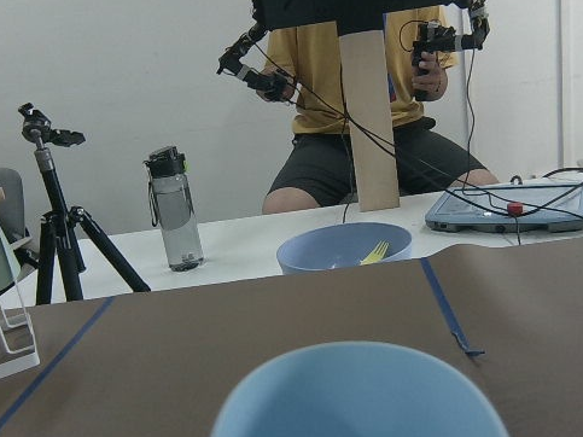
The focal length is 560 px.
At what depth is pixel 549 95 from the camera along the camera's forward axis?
8.028ft

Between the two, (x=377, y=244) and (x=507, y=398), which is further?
(x=377, y=244)

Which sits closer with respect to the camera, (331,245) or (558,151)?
(331,245)

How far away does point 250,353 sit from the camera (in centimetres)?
53.6

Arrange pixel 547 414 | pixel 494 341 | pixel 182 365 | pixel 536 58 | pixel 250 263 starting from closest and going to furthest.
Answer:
pixel 547 414 < pixel 494 341 < pixel 182 365 < pixel 250 263 < pixel 536 58

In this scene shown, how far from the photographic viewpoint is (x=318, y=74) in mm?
1708

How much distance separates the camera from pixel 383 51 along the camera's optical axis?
119.4 centimetres

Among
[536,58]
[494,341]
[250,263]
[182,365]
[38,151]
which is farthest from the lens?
[536,58]

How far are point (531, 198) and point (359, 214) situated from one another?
0.372m

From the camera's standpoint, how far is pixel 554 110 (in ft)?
8.078

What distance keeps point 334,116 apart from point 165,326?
3.776 ft

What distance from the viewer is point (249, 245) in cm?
117.4

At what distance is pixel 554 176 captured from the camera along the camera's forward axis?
4.236 ft

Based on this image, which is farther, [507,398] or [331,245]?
[331,245]

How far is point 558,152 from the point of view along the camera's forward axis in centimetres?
251.4

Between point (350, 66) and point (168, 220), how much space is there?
0.510 meters

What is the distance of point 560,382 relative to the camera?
1.355ft

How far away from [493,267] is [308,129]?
114.3 centimetres

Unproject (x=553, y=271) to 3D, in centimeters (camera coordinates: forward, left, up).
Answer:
(59.7, -28.4, -5.7)

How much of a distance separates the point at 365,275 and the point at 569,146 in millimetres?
2209

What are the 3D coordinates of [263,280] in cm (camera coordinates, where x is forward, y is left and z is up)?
(70.5, 3.5, -7.8)

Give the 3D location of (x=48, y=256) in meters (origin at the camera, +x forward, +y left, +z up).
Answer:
(0.902, 0.382, -0.060)

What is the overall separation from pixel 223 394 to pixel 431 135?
1291mm
